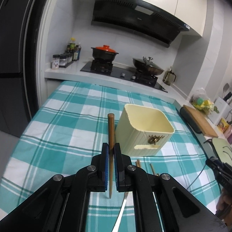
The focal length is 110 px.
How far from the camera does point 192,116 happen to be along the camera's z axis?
606 mm

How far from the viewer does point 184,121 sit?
67.5 cm

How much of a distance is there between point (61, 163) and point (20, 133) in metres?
1.066

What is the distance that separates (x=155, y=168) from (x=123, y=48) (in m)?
1.173

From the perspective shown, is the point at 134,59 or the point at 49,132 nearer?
the point at 49,132

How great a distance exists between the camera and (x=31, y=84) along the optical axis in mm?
574

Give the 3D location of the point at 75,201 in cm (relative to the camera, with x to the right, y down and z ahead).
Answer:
(-2.0, 4.4, 4.1)

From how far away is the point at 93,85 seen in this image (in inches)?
26.93

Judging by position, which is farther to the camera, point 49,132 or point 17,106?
point 17,106

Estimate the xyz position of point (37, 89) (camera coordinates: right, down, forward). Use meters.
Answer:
(-0.537, -0.190, 0.605)

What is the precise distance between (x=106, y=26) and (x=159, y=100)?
0.926 m

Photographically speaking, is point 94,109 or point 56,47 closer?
point 94,109

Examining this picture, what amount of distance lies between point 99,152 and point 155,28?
1.173 metres

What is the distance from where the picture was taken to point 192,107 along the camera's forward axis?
83.5cm

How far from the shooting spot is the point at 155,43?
101.7cm

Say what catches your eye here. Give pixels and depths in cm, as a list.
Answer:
- cream holder [143, 132]: 27.6 cm
- wooden chopstick [110, 142]: 11.8 cm

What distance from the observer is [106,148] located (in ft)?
0.364

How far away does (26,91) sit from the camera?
59.6 centimetres
